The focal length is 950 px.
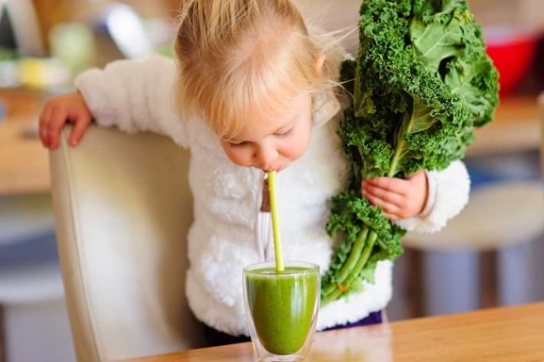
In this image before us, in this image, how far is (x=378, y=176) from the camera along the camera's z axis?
42.4 inches

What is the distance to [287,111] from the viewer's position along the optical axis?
1.02m

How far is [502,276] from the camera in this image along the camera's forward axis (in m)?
2.66

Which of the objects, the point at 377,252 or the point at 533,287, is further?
the point at 533,287

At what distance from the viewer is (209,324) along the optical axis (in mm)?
1240

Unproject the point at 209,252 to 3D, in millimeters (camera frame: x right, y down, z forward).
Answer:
(-79, 91, 1222)

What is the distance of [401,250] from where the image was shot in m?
1.11

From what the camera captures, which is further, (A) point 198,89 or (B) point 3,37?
(B) point 3,37

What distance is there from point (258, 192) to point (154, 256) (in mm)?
200

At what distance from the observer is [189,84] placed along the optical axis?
1.04 metres

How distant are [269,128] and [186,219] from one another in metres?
0.35

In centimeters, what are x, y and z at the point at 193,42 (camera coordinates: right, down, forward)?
(-8, -15, 103)

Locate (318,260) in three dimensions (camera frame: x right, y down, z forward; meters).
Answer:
(0.06, 0.10, 1.18)

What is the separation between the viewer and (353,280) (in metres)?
1.14

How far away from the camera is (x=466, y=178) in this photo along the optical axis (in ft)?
3.79

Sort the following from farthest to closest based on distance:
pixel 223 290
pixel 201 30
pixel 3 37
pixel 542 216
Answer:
pixel 3 37 → pixel 542 216 → pixel 223 290 → pixel 201 30

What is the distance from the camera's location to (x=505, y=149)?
2218 millimetres

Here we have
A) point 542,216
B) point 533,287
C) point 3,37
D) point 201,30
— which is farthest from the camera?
point 3,37

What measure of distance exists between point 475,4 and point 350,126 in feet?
12.0

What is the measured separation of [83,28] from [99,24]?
1.58 ft

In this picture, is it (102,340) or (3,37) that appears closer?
(102,340)

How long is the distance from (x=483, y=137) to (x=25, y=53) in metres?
3.12

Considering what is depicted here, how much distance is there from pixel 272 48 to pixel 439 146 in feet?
0.69
